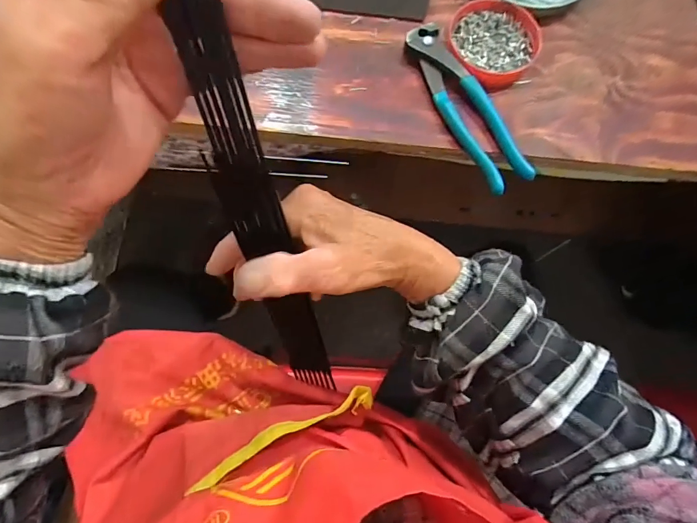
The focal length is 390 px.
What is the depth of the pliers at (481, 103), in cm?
33.9
